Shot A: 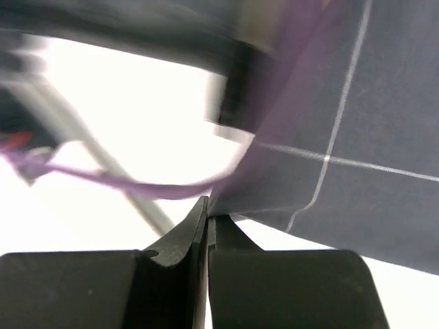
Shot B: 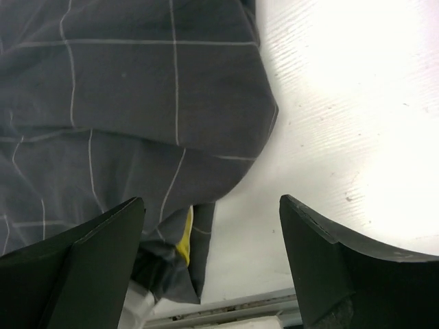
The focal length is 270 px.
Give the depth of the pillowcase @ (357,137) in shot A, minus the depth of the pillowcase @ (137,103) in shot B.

-74 millimeters

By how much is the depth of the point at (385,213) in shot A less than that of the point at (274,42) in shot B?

77 millimeters

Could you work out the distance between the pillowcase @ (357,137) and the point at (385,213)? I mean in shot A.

64 millimeters

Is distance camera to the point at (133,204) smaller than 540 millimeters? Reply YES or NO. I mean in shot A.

YES

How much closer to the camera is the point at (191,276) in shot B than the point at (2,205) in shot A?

98 millimeters

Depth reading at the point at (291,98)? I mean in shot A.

148 millimeters

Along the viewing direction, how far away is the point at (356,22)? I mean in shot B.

241 millimeters

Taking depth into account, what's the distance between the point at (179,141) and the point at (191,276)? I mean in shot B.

188 millimeters

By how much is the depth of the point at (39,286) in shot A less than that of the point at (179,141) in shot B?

210 millimeters

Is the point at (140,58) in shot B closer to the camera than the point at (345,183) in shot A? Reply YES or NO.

NO

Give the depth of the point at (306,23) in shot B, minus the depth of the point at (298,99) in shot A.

104 millimeters

